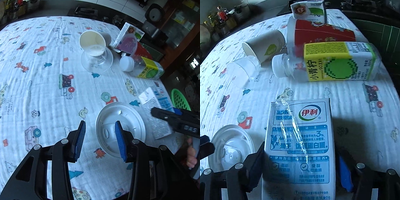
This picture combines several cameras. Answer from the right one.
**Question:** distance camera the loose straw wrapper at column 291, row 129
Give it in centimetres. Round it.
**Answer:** ~10 cm

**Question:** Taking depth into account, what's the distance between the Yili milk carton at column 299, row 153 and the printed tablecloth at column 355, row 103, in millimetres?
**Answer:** ~111 mm

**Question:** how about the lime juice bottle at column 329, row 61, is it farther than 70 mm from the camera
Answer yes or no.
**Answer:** Yes

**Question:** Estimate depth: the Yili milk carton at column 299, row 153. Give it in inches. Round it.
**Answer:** ~3 in

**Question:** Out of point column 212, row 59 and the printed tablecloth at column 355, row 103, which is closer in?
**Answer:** The printed tablecloth at column 355, row 103

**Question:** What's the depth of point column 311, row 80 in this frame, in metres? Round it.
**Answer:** ~0.18 m

